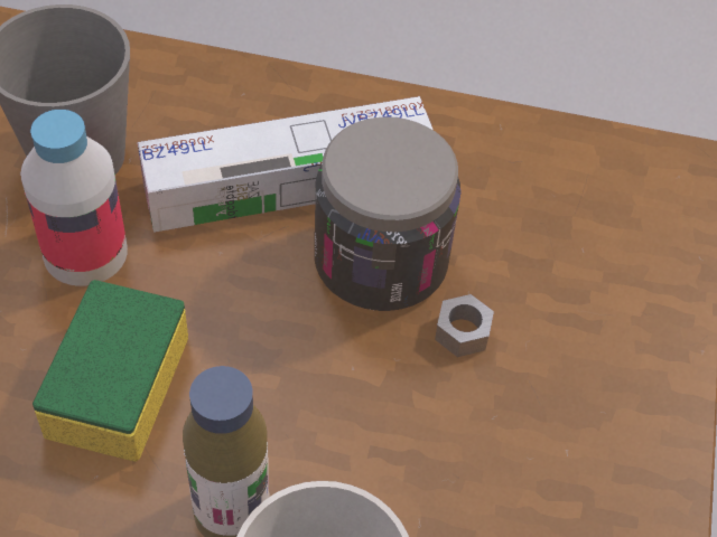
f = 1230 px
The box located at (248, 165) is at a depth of 78.8 cm.
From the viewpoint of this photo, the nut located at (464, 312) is 76.9 cm away.
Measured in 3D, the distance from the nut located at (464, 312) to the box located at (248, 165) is 16.7 cm.
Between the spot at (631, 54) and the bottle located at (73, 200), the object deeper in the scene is the spot at (631, 54).
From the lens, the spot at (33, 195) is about 71.4 cm away.
